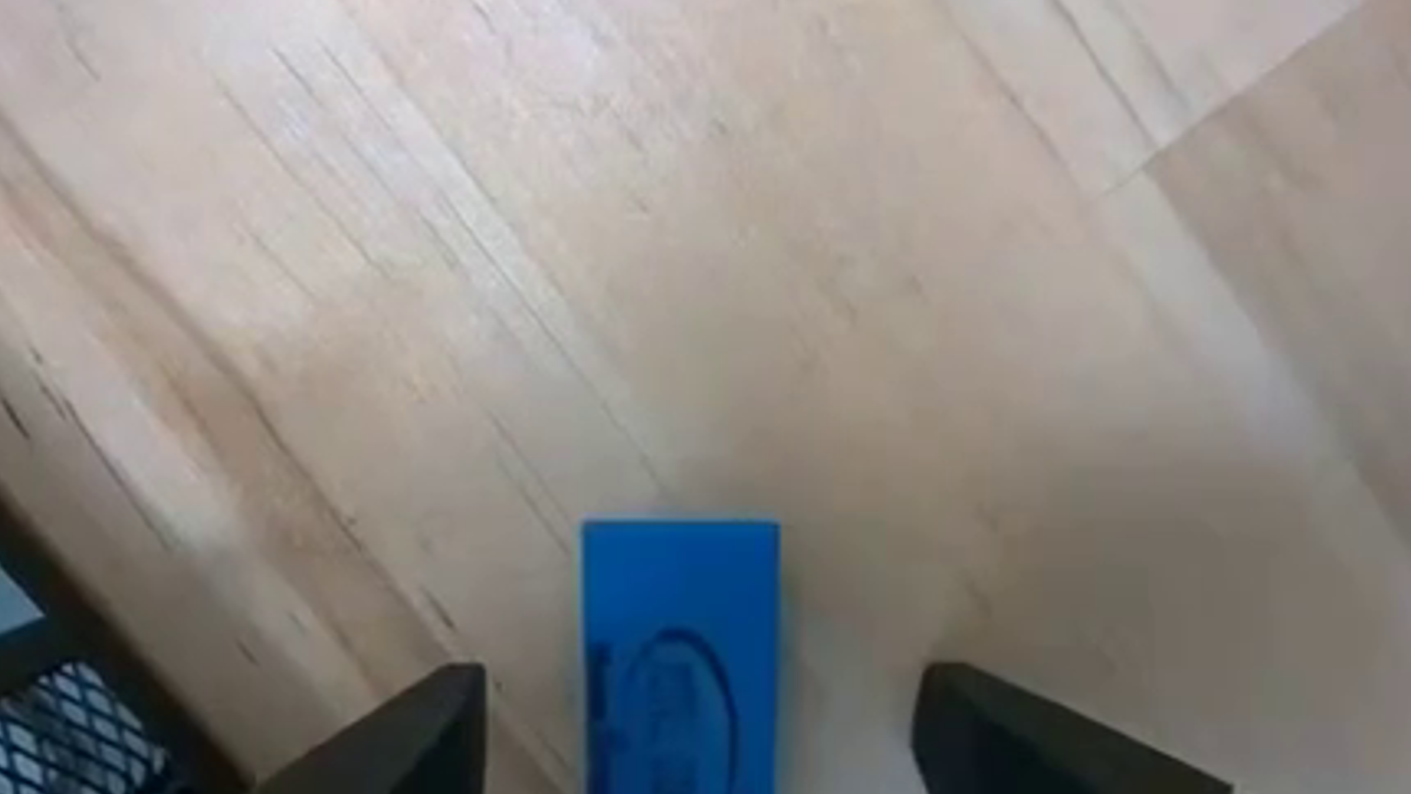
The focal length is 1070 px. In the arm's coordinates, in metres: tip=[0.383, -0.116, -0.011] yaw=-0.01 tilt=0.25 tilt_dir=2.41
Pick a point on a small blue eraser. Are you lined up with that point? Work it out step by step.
Small blue eraser: at (680, 739)
Spot straight below the gripper: (729, 719)
Error right in the image ~ -0.004 m
Error up in the image ~ 0.000 m
Image right, in the arm's axes = (cos(yaw), sin(yaw)) = (cos(-0.01), sin(-0.01)) = (1.000, -0.010)
Image up, in the arm's axes = (-sin(yaw), cos(yaw)) = (0.010, 1.000)
Move = error right * image right + error up * image up = -0.004 * (1.000, -0.010) + 0.000 * (0.010, 1.000) = (-0.004, 0.000) m
New position = tip + move = (0.383, -0.116) + (-0.004, 0.000) = (0.379, -0.116) m
Distance to move = sqrt((-0.004)**2 + 0.000**2) = 0.004 m
Lined up (within 0.02 m)? 0.004 < 0.02, so yes
